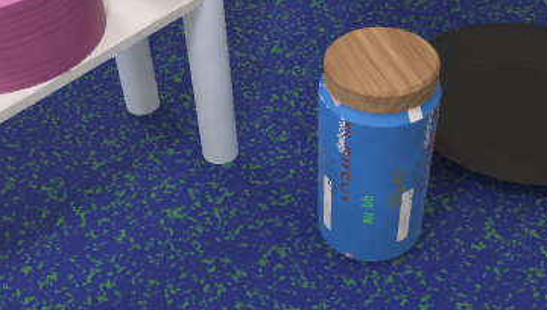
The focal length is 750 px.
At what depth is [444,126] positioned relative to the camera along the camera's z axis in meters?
0.554

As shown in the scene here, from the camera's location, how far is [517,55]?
0.616 m

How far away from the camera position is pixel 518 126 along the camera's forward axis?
21.97 inches

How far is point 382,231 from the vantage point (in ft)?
1.473

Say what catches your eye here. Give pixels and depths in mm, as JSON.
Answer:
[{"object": "plate", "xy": [541, 105], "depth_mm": 575}]

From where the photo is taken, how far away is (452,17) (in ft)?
2.214

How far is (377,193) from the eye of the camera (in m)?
0.426

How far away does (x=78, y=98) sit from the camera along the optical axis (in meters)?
0.612

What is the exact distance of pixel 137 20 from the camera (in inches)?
17.02
